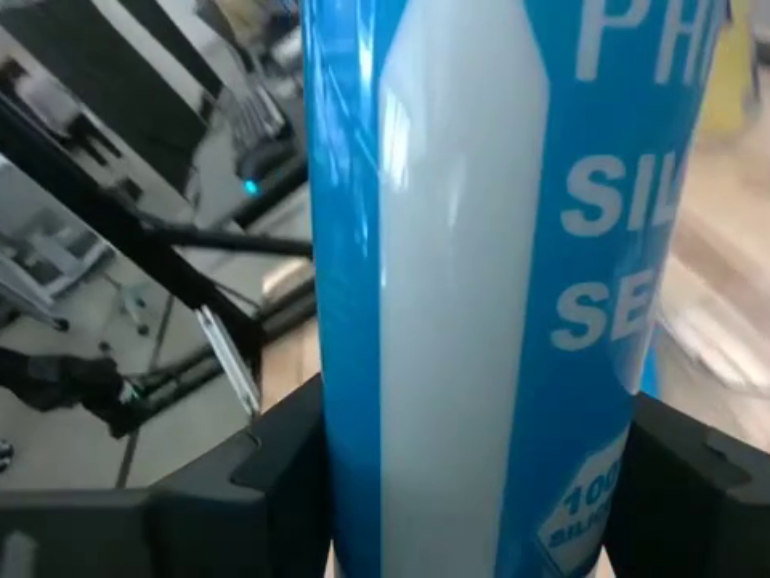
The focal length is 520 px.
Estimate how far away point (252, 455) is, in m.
0.067
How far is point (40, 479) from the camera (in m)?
2.637
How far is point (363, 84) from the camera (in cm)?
5.1
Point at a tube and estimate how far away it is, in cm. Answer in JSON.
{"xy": [504, 109], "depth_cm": 4.9}
